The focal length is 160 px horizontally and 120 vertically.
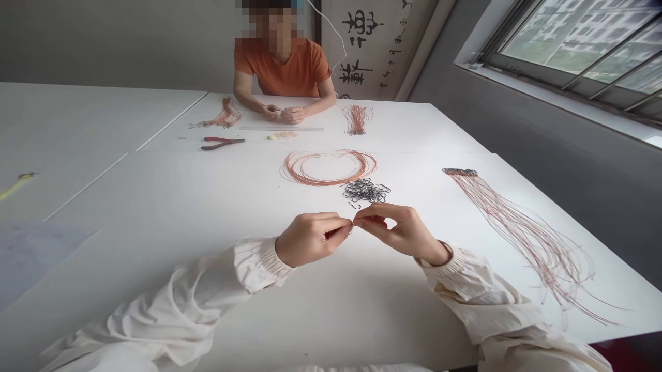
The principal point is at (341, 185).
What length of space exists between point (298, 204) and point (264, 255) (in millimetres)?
200

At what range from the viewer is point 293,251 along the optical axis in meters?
0.199

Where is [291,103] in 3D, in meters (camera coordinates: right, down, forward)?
(-0.253, -0.547, 0.821)

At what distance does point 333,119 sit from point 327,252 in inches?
27.89

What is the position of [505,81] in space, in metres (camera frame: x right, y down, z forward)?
(0.789, -0.665, 0.782)

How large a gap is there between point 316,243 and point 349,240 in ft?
0.510

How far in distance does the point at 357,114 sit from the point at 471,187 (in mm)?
611

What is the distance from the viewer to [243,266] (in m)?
0.189

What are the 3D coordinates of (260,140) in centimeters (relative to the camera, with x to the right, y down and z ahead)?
(-27.9, -20.9, 56.6)

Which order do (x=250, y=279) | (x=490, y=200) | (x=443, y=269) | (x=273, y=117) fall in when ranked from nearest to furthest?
(x=250, y=279)
(x=443, y=269)
(x=490, y=200)
(x=273, y=117)

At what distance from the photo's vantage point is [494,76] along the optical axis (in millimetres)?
826

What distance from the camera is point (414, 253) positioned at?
207 millimetres

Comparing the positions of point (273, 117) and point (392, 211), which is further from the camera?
point (273, 117)

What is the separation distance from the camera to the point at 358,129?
67.6cm

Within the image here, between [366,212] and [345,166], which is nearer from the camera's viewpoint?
[366,212]

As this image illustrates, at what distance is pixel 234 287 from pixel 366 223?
199 millimetres

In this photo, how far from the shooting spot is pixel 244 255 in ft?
0.661

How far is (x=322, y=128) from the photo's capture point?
0.656 metres

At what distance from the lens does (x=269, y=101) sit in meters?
0.845

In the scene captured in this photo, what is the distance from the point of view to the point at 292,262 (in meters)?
0.205

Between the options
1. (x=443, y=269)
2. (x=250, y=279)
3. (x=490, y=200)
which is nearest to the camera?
(x=250, y=279)

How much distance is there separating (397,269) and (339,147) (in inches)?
20.02

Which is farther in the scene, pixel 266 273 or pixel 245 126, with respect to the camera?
pixel 245 126
